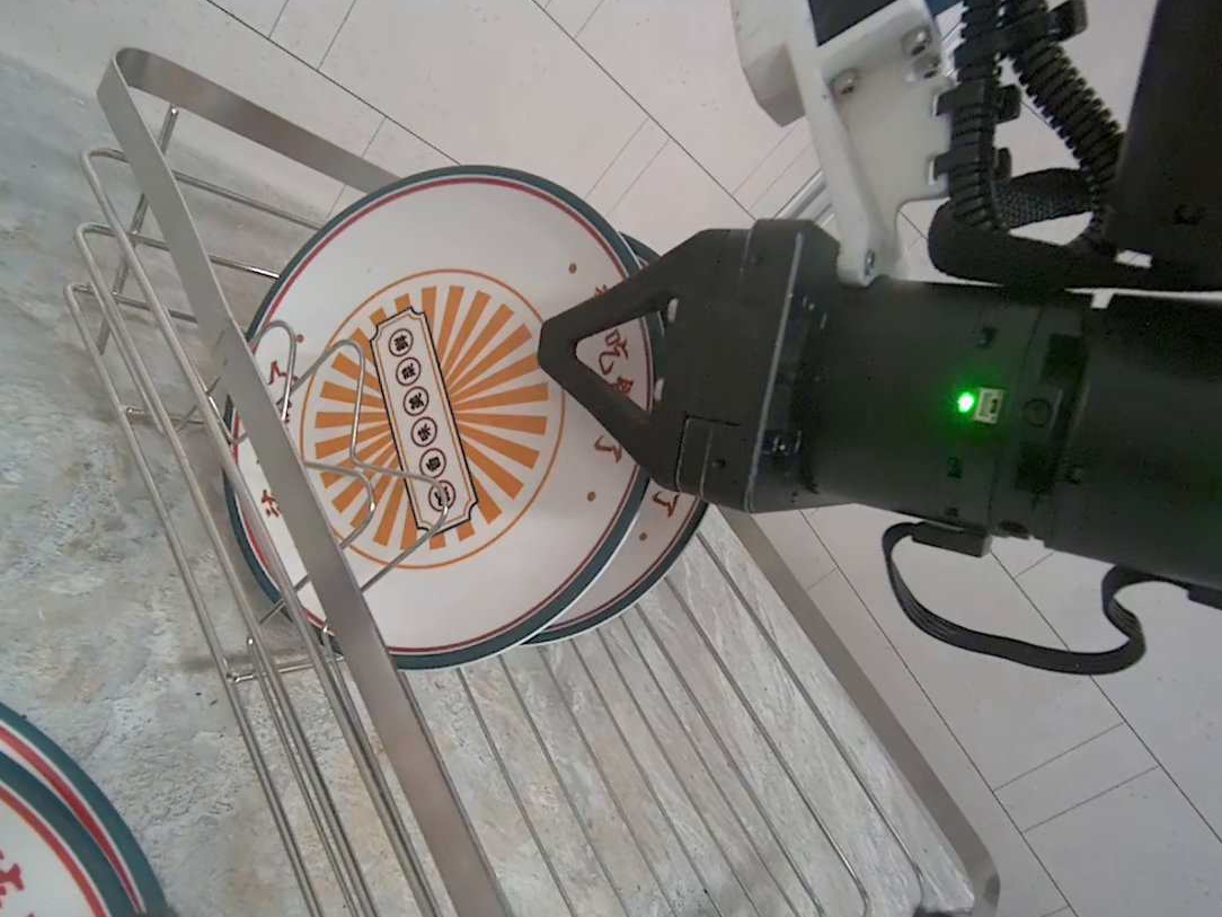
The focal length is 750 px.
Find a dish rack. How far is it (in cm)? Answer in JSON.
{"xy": [618, 837], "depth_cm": 36.7}
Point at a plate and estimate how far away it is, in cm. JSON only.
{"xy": [423, 288], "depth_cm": 30.5}
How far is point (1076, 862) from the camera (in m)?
0.652
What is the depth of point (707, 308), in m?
0.194
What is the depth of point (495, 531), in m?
0.277
